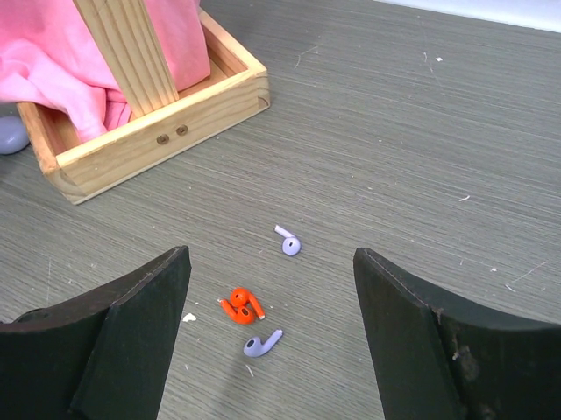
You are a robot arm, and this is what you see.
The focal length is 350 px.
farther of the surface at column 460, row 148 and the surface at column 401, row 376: surface at column 460, row 148
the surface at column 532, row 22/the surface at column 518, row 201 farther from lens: surface at column 532, row 22
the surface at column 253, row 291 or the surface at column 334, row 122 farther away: surface at column 334, row 122
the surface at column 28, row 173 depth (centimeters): 36.9
